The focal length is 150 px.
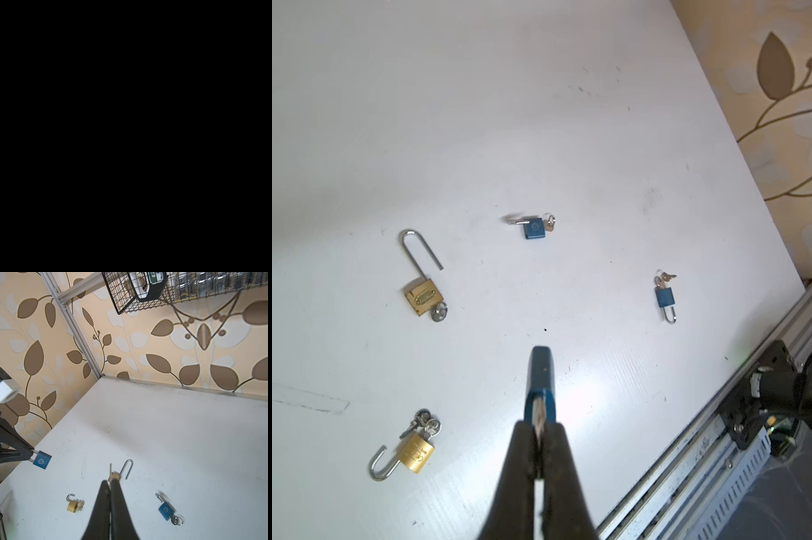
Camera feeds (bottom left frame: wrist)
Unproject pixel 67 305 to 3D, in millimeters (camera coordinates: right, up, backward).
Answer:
(-328, 462, -686)

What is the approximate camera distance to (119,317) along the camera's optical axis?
1.903ft

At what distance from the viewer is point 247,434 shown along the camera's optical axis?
429mm

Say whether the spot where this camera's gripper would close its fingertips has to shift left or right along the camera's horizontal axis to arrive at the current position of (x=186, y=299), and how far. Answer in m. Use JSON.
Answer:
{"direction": "right", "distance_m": 0.107}

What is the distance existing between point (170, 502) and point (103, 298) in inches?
25.88

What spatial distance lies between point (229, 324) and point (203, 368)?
5.83 inches

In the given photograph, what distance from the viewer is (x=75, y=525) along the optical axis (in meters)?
0.059

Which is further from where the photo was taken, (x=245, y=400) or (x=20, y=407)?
(x=20, y=407)

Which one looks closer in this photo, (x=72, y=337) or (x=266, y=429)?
(x=266, y=429)

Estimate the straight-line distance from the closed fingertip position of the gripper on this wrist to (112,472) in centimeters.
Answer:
39.1

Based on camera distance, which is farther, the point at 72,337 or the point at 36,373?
the point at 72,337

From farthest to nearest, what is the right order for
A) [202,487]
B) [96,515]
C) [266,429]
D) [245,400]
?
[245,400] → [266,429] → [202,487] → [96,515]

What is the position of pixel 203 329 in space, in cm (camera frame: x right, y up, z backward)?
(19.4, 20.6, -46.4)

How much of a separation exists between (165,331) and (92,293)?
32.4cm

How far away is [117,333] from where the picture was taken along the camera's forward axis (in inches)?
25.19

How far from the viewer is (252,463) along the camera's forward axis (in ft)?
1.254

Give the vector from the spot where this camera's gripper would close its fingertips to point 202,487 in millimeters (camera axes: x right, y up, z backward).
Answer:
(167, -125, -282)

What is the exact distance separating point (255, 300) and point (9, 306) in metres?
0.802

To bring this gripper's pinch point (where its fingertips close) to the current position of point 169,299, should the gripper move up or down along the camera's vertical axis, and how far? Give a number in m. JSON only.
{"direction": "up", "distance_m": 0.247}

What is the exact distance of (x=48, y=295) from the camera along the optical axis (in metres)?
0.639

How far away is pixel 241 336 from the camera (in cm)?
43.2

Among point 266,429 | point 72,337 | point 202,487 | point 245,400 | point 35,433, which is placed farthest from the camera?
point 72,337

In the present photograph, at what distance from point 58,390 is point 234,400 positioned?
0.760 metres

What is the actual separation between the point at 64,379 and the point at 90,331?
281 millimetres

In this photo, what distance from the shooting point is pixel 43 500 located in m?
0.461

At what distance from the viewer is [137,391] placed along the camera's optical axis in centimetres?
68.6

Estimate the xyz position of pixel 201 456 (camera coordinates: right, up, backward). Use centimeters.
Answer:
(17.0, -12.1, -42.3)
